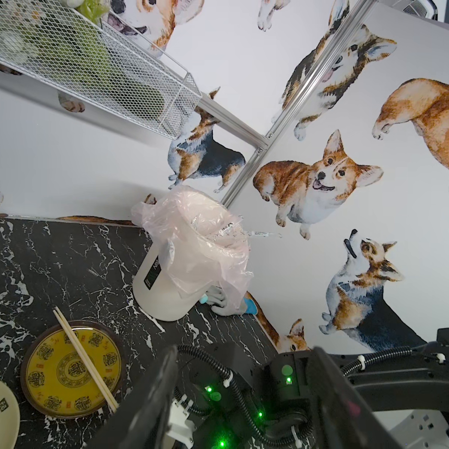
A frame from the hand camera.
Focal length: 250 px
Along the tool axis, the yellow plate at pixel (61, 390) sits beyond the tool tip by 16.4 cm.
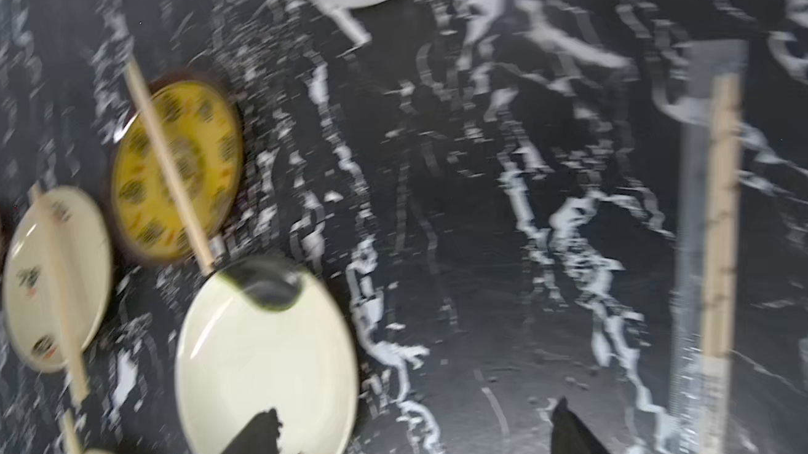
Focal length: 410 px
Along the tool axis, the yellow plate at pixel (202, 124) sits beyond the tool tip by 25.9 cm.
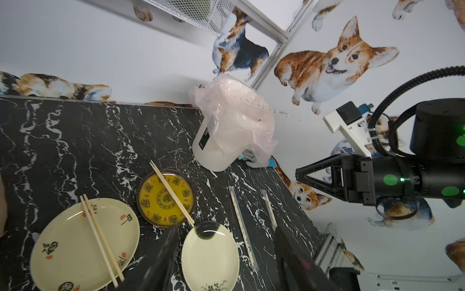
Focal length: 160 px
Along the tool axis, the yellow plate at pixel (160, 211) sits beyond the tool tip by 21.7 cm.
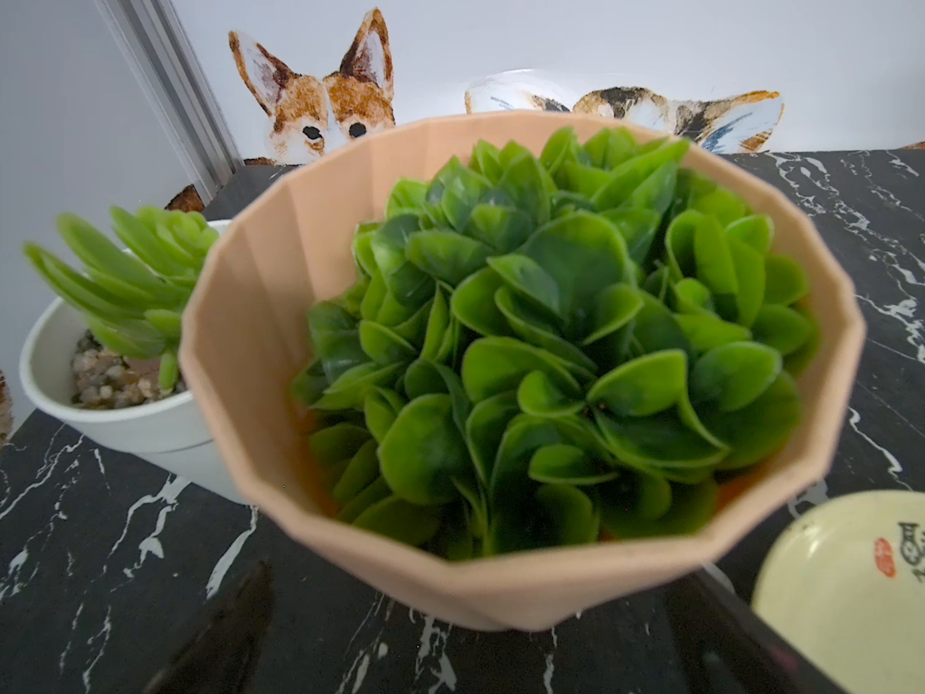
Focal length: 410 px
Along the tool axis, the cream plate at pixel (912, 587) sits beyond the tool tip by 2.7 cm.
